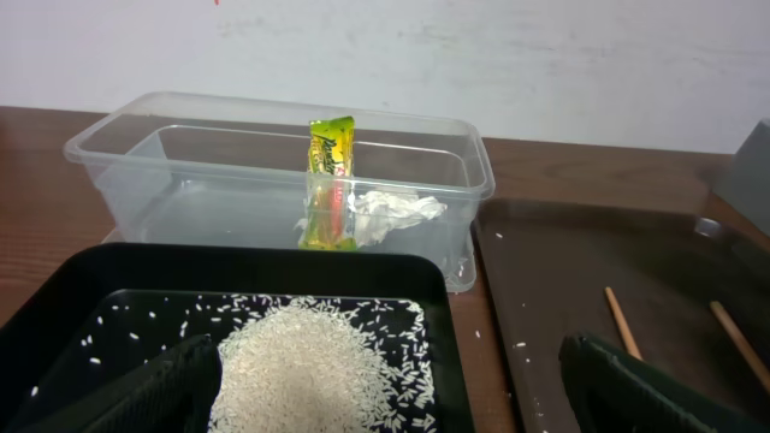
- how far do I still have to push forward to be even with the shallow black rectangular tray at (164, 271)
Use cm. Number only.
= 18.1
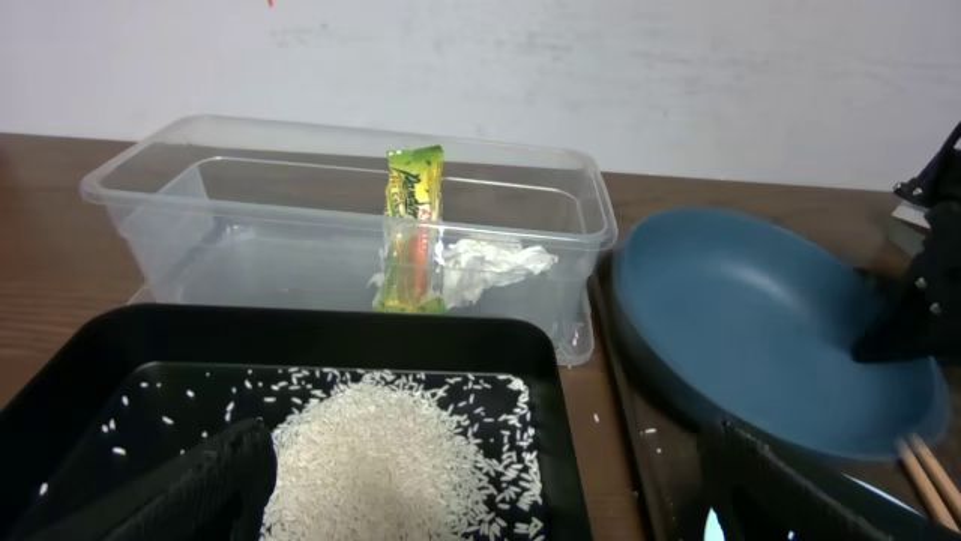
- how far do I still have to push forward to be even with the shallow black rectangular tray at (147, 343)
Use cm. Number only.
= 17.7
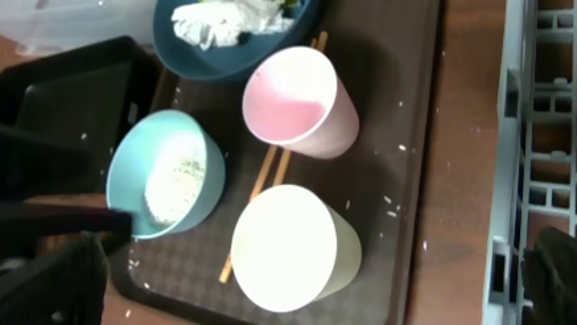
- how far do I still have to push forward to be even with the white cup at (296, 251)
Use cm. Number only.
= 14.3
